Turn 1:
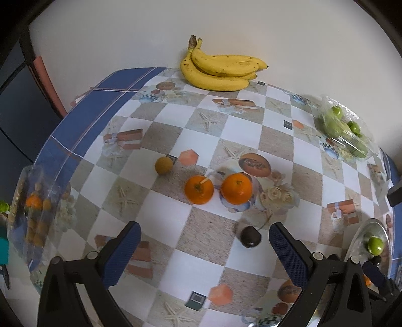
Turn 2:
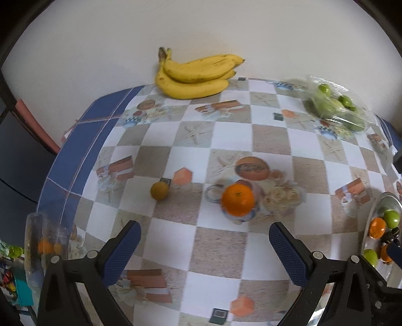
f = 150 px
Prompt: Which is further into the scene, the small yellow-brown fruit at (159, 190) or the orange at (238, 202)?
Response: The small yellow-brown fruit.

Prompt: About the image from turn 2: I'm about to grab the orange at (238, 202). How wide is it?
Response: About 4.1 centimetres.

